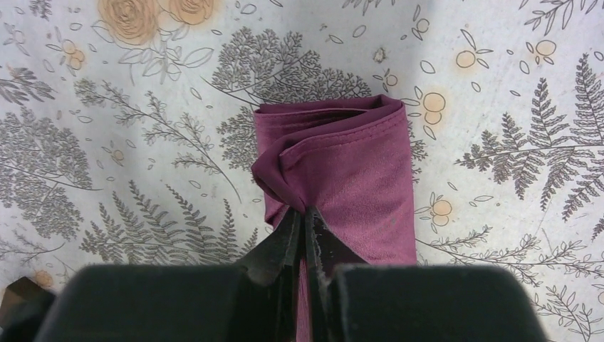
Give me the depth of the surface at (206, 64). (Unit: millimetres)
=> 176 millimeters or so.
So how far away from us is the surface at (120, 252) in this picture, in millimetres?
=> I'd estimate 241 millimeters.
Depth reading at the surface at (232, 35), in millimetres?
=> It's 168 millimeters away.
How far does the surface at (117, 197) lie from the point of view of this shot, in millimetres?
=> Estimated at 223 millimeters.
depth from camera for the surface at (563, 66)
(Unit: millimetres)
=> I'd estimate 141 millimeters.
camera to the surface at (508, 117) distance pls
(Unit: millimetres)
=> I'd estimate 153 millimeters.
